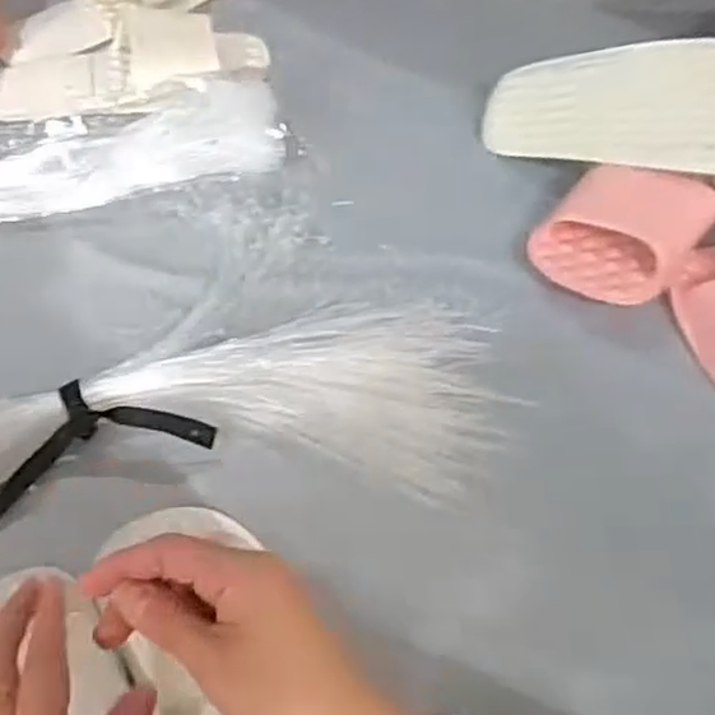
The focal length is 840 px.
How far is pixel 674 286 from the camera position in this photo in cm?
68.4

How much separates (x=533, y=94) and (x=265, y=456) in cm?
40.0

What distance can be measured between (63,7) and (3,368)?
465 mm

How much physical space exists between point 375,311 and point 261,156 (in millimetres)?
183

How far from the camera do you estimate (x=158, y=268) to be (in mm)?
637

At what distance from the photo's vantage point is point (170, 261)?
0.639m

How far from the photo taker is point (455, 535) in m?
0.534

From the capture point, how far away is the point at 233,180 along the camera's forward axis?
69.4 cm

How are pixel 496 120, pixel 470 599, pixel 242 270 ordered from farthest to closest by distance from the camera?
pixel 496 120
pixel 242 270
pixel 470 599

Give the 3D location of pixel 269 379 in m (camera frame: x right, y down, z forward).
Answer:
(-0.062, 0.015, 0.570)

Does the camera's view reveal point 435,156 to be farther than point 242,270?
Yes

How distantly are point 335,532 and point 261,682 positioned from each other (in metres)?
0.214

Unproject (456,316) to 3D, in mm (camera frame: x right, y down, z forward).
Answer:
(65, -30, 629)

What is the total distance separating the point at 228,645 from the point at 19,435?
0.841 ft

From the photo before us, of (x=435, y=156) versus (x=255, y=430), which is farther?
(x=435, y=156)

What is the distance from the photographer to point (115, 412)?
1.737 ft

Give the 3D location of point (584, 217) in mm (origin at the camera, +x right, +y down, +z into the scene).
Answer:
(162, -107, 682)

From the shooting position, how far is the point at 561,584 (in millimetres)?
538

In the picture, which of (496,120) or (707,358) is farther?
(496,120)

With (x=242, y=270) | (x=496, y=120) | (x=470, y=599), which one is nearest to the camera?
(x=470, y=599)

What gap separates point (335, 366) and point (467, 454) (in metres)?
0.103

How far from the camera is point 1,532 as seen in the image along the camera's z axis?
0.491 meters

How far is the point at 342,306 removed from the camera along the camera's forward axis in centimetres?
62.7
